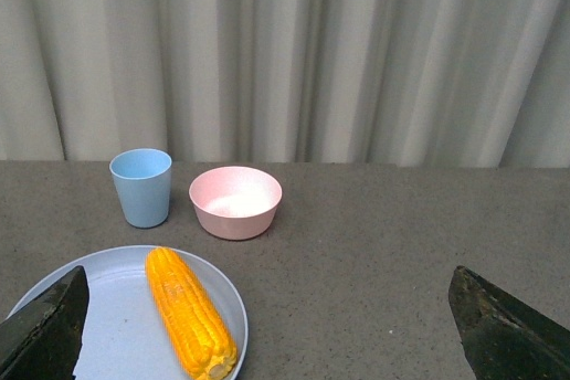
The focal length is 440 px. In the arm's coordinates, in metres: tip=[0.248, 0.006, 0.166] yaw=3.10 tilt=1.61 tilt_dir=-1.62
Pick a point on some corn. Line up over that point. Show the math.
Corn: pixel (189, 314)
Spot straight below the gripper: below the picture
Offset right in the picture ≈ -0.044 m
Offset up in the picture ≈ 0.206 m
Picture right, in the arm's axes = (cos(yaw), sin(yaw)) = (cos(3.10), sin(3.10)) = (-0.999, 0.042)
Picture up, in the arm's axes = (-sin(yaw), cos(yaw)) = (-0.042, -0.999)
Move = offset right × picture right + offset up × picture up = -0.044 × (-0.999, 0.042) + 0.206 × (-0.042, -0.999) = (0.035, -0.208) m
New position = tip + move = (0.248, 0.006) + (0.035, -0.208) = (0.283, -0.202) m
Length of the move = √(0.035² + (-0.208)²) = 0.211 m
Lined up before the move (within 0.02 m)? 0.211 ≥ 0.02, so no
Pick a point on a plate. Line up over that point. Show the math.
Plate: pixel (115, 361)
Spot straight below the gripper: below the picture
Offset right in the picture ≈ -0.112 m
Offset up in the picture ≈ 0.196 m
Picture right, in the arm's axes = (cos(yaw), sin(yaw)) = (cos(3.10), sin(3.10)) = (-0.999, 0.042)
Picture up, in the arm's axes = (-sin(yaw), cos(yaw)) = (-0.042, -0.999)
Move = offset right × picture right + offset up × picture up = -0.112 × (-0.999, 0.042) + 0.196 × (-0.042, -0.999) = (0.104, -0.201) m
New position = tip + move = (0.248, 0.006) + (0.104, -0.201) = (0.352, -0.195) m
Length of the move = √(0.104² + (-0.201)²) = 0.226 m
Lined up before the move (within 0.02 m)? 0.226 ≥ 0.02, so no
